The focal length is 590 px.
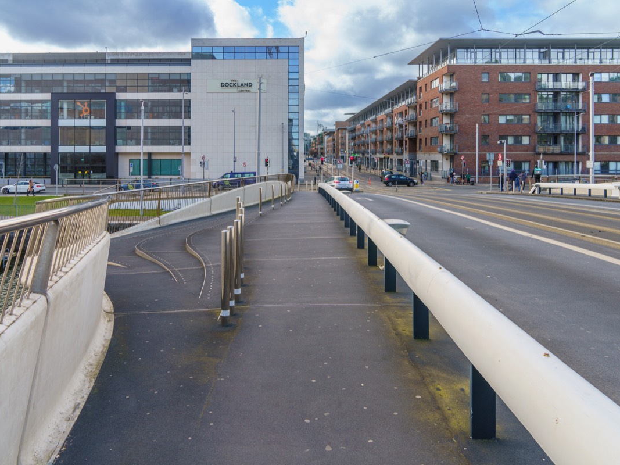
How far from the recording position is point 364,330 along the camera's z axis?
18.7 feet

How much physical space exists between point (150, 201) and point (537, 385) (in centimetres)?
1820

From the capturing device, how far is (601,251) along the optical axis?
31.0 ft

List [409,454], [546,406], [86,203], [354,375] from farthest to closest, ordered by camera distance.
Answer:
[86,203] → [354,375] → [409,454] → [546,406]

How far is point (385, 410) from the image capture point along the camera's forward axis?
12.9 feet

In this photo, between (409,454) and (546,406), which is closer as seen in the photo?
(546,406)

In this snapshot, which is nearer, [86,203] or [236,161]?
[86,203]

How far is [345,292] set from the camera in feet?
23.8

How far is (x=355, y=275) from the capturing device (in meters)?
8.24

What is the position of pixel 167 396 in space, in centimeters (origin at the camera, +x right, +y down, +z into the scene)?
(-105, 120, 429)

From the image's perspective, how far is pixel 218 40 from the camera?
7526cm

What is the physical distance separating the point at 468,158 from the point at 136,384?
77484 millimetres

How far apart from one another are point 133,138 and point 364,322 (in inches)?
2889

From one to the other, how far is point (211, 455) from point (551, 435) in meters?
1.95

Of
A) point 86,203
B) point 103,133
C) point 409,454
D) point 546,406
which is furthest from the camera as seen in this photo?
point 103,133

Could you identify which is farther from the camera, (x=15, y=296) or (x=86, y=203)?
(x=86, y=203)

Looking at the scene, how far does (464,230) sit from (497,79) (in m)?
70.3

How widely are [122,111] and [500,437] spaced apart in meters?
77.0

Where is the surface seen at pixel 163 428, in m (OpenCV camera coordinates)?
(-0.95, 1.27, 3.80)

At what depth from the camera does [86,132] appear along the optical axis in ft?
244

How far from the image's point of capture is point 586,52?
75.3m

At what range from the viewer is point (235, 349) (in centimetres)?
529

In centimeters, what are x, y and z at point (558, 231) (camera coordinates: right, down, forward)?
(517, -2, 1221)
